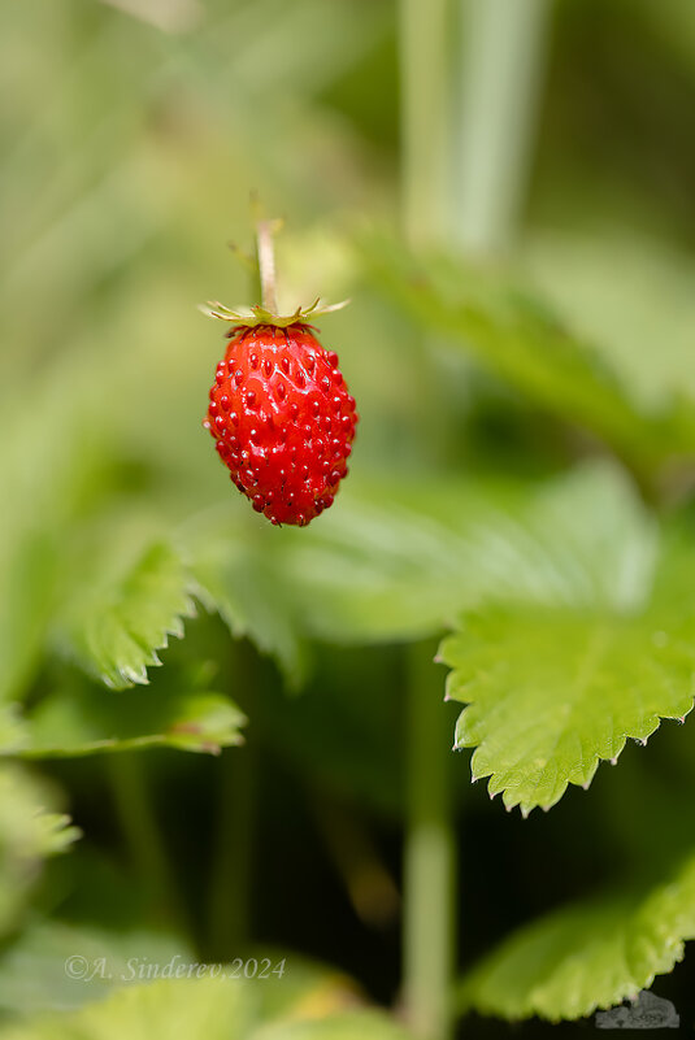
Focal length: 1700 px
Input: What's the camera depth reading for the green leaf near (467, 553)? Roughly is fine.
Output: 0.15 m
Input: So how far away from us is the green stem near (428, 853) in this picture? Roughly is fine.
Output: 0.15 m
Input: What's the distance from my viewpoint to the wild strawberry near (279, 407)? Roughly is fine.
Output: 0.12 m
Input: Quick check: how far is the green stem near (428, 853) from the small leaf near (244, 587)? Roughly is fine.
Output: 0.03 m
Input: Looking at this photo, would you say the point at (413, 18) is nearer to the camera than the strawberry stem near (266, 264)? Yes or no?
Output: no
Input: Give me the range from the camera to the small leaf near (244, 587). Roughly is fine.
Output: 0.14 m
